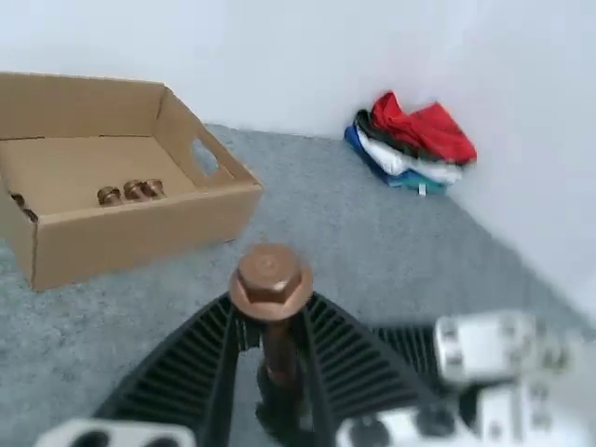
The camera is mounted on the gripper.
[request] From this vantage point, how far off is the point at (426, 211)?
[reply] roughly 66.6 cm
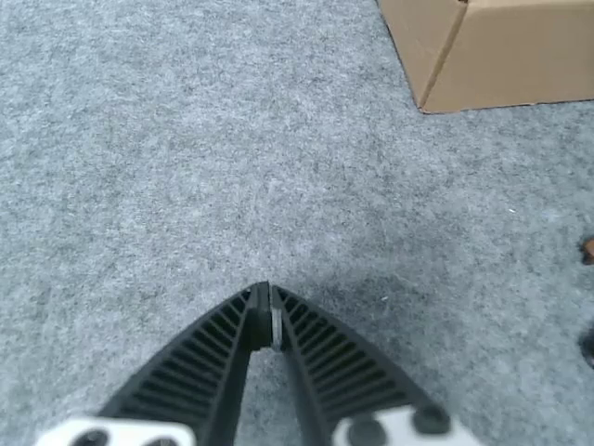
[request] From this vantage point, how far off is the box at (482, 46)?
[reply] roughly 20.6 cm
